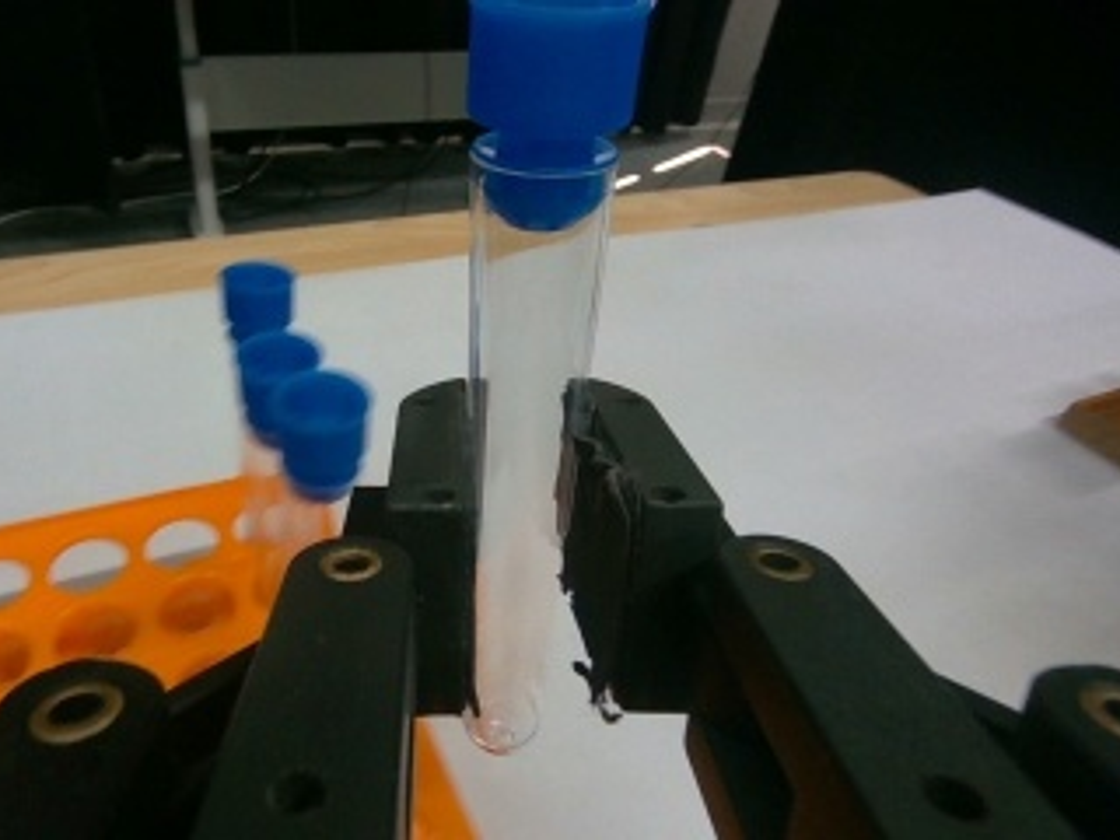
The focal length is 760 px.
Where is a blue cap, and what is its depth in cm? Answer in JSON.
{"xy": [320, 400], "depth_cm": 13.0}
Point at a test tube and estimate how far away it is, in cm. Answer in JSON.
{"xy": [554, 47], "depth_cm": 5.8}
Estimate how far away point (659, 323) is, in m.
0.399
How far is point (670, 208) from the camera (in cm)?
57.4
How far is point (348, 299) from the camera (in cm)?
38.9
